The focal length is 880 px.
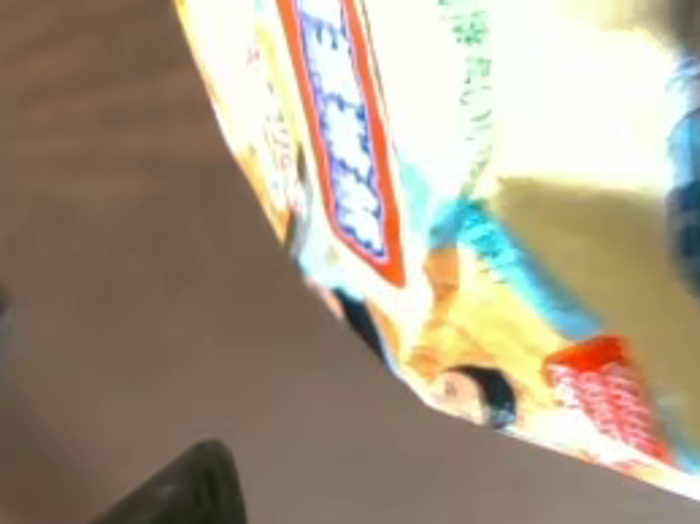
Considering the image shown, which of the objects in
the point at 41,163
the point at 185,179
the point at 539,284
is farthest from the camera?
the point at 41,163

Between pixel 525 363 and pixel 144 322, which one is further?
pixel 144 322

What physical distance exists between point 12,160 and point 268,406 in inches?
5.61

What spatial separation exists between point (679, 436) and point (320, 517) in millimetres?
237

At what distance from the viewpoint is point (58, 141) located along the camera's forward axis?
0.35 meters

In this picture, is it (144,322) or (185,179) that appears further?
(144,322)

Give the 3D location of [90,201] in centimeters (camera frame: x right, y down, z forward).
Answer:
(-9.5, -2.4, 35.5)

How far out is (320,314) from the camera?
11.75 inches

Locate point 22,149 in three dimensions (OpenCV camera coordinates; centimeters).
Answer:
(-12.3, -4.5, 36.7)

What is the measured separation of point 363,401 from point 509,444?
59 mm

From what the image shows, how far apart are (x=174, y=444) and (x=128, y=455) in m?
0.05

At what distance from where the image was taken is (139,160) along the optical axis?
1.048ft

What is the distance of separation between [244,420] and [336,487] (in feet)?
0.15

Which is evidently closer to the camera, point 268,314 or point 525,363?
point 525,363

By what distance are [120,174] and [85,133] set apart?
19 mm

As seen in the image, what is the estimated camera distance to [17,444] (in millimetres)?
564

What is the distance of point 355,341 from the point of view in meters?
0.29

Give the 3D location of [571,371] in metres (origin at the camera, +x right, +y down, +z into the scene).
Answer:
(0.043, 0.021, 0.168)

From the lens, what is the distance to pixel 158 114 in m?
0.30

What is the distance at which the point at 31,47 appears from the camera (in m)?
0.32

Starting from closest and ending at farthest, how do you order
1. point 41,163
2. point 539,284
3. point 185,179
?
point 539,284 < point 185,179 < point 41,163

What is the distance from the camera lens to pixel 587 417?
17.0 centimetres

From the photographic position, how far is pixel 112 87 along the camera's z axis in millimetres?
305
